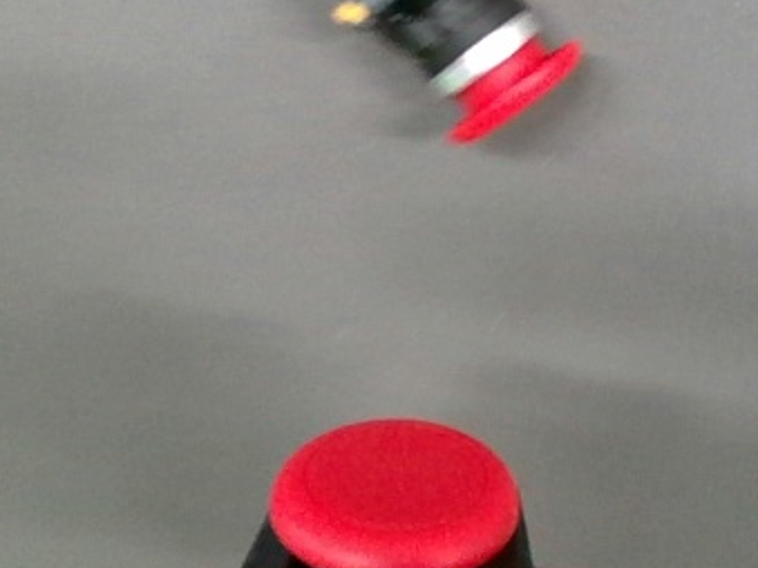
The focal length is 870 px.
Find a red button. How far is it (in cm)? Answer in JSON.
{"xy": [396, 502], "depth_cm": 13.2}
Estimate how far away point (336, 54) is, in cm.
22.7
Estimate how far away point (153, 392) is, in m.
0.259
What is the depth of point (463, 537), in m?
0.126
